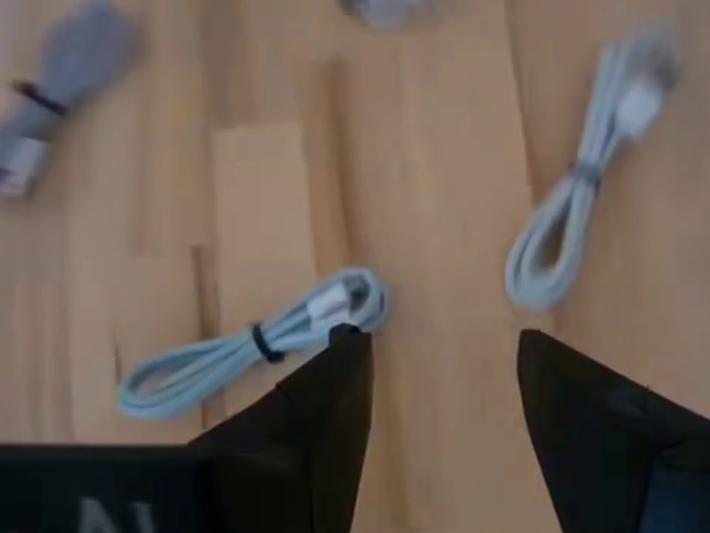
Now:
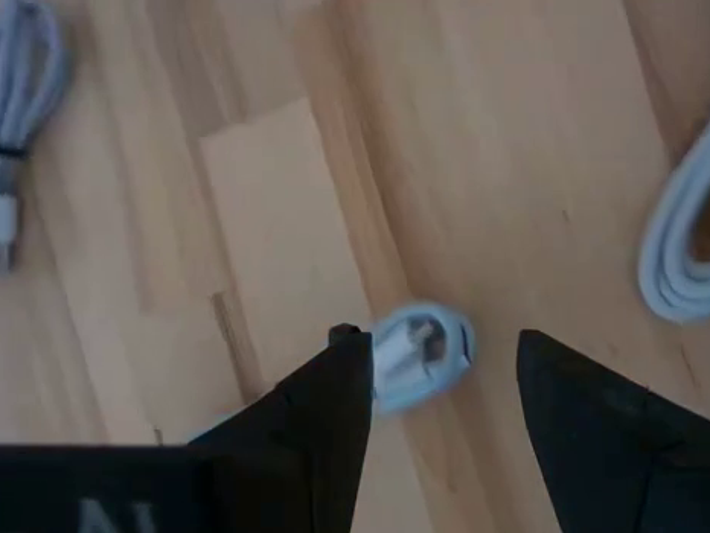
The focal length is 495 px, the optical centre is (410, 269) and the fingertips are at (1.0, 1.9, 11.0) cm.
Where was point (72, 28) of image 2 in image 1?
[132, 31]
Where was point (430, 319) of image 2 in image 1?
[361, 279]
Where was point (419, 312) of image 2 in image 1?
[354, 274]
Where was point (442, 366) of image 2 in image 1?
[363, 313]
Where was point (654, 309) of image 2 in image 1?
[511, 296]
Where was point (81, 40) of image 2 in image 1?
[139, 43]
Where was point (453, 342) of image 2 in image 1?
[374, 297]
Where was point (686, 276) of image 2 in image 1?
[532, 278]
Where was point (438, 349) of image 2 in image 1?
[362, 302]
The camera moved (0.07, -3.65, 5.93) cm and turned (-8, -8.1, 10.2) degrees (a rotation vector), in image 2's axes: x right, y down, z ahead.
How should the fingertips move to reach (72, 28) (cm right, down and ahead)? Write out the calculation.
In image 1: (132, 31)
Lens distortion: small
With the camera's turn undone = (132, 31) rotated by (8, 8.1, -10.2) degrees = (159, 10)
Disparity in x = 159 - 72 = 87 px
Pixels from centre = 159 - 410 = -251 px
Depth = (focal length * move right - pixels from centre * move ahead) / disparity = (495 * 0.07 - (-251) * 5.93) / 87 = (34.65 - (-1488.43)) / 87 = 1523.08 / 87 = 17.5 cm
Right of the camera ~ -12.1 cm
Down from the camera ~ -8.7 cm
From the fingertips = (right, down, depth) - fingertips = (-12.1, -8.7, 17.5) - (1.0, 1.9, 11.0) = (-13.1, -10.6, 6.5) cm
Between the fingers? no
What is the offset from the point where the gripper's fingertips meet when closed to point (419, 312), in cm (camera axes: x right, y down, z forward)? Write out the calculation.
In image 1: (354, 274)
Lens distortion: small
With the camera's turn undone = (354, 274) rotated by (8, 8.1, -10.2) degrees = (419, 209)
Disparity in y = 209 - 312 = -103 px
Pixels from centre = 209 - 269 = -60 px
Depth = (focal length * move down - pixels from centre * move ahead) / disparity = (495 * (-3.65) - (-60) * 5.93) / (-103) = (-1806.75 - (-355.8)) / (-103) = -1450.95 / (-103) = 14.1 cm
Right of the camera = (x - centre x) * depth / focal length = (419 - 410) * 14.1 / 495 = 0.3 cm
Down from the camera = (y - centre y) * depth / focal length = (312 - 269) * 14.1 / 495 = 1.2 cm
From the fingertips = (right, down, depth) - fingertips = (0.3, 1.2, 14.1) - (1.0, 1.9, 11.0) = (-0.7, -0.7, 3.1) cm
Between the fingers? no
